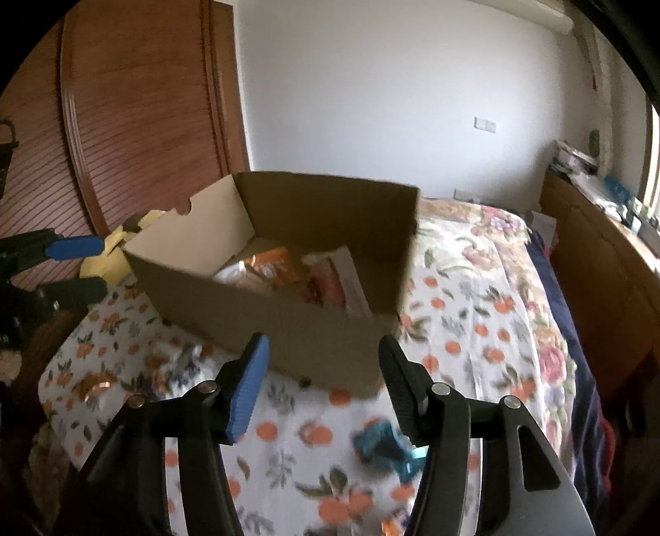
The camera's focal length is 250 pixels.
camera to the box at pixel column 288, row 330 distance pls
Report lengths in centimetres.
17.9 centimetres.
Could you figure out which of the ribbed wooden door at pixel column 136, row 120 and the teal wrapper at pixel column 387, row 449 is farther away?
The ribbed wooden door.
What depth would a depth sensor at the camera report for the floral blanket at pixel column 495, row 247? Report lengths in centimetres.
85.4 centimetres.
